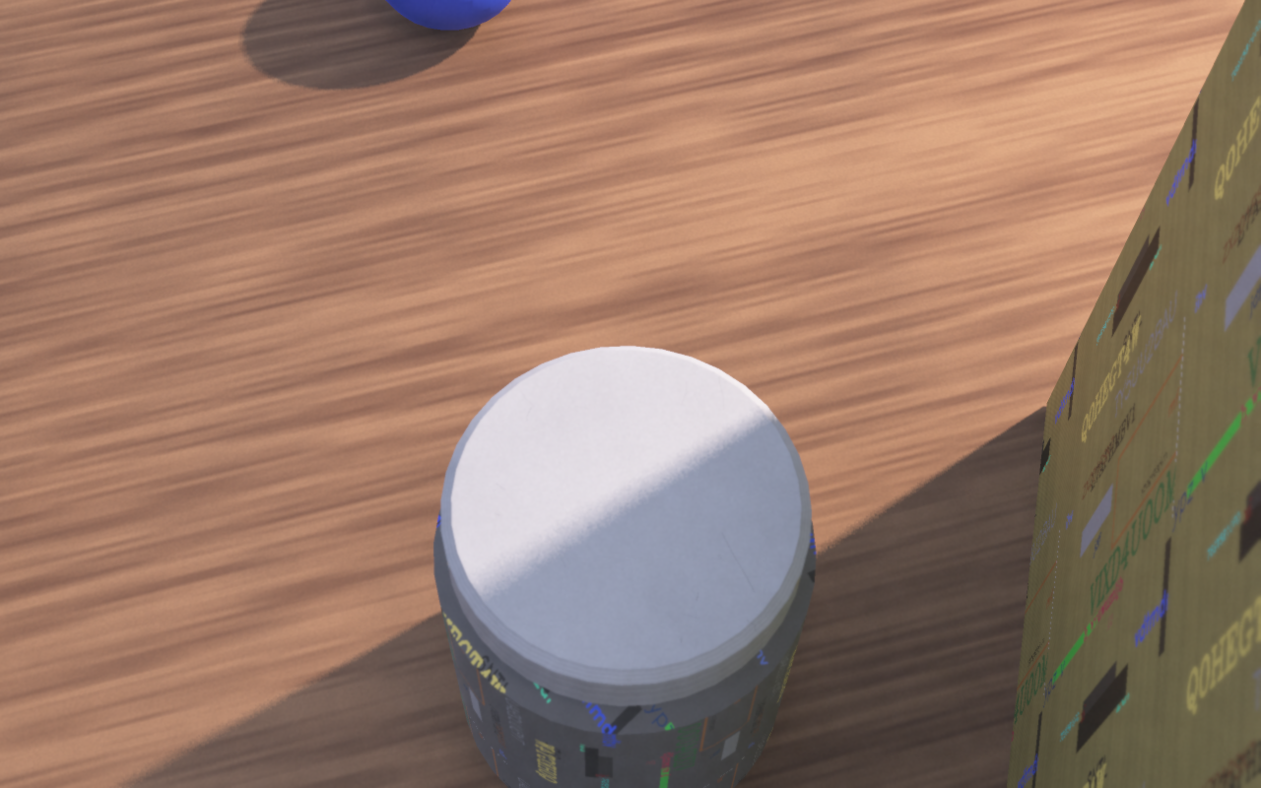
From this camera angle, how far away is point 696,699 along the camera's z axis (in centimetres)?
29.2

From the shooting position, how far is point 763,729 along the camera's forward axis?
33.7 centimetres

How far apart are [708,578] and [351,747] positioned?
0.390 feet

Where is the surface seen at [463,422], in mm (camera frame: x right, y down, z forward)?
(-40, 7, 404)

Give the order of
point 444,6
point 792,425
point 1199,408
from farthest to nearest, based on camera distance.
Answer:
point 444,6 > point 792,425 > point 1199,408

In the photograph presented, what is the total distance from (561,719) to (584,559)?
0.029 metres

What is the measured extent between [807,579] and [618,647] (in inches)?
1.71

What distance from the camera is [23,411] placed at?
1.325 feet

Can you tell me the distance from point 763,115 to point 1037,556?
0.141 meters

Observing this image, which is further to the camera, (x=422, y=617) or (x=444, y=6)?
(x=444, y=6)

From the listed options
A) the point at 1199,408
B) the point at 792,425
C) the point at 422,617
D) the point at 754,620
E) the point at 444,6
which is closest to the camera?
the point at 1199,408

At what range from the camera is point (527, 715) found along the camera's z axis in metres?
0.297

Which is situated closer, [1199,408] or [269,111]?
[1199,408]

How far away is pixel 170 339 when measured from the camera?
414 millimetres

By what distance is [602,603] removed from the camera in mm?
282

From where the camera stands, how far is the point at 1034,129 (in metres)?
0.448

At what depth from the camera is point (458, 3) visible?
0.435 metres

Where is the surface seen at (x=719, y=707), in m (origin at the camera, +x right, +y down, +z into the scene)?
(0.015, 0.054, 0.294)

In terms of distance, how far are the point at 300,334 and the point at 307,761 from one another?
107mm

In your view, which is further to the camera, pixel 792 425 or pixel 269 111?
pixel 269 111

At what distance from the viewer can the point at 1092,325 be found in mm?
367

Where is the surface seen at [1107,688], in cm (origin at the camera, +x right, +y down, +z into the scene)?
(8.1, 5.0, 28.6)

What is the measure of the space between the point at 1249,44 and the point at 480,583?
0.153m
